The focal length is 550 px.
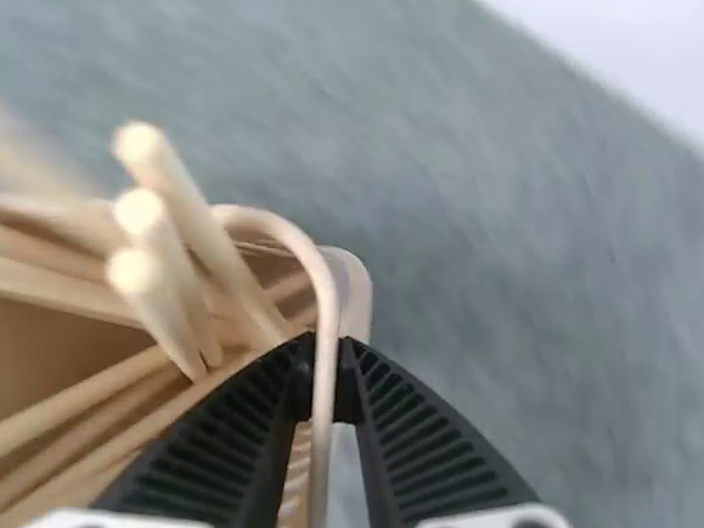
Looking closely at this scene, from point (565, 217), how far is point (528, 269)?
0.039 m

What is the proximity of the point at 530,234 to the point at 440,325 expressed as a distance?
73 millimetres

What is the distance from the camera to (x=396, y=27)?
1.055 ft

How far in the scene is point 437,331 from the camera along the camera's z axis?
28.1 centimetres

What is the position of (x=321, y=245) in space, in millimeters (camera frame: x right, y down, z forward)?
(-16, -10, 286)

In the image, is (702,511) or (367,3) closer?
(702,511)

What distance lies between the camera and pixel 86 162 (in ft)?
0.919

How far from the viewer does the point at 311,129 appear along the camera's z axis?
0.300 m

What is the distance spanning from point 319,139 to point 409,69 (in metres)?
0.069

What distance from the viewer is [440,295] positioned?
11.25 inches

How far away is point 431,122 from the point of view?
1.015 ft

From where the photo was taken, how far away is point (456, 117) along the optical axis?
312 millimetres

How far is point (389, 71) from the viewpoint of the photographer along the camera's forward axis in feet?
1.030

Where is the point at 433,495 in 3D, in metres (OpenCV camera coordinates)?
(0.012, 0.035, 0.084)
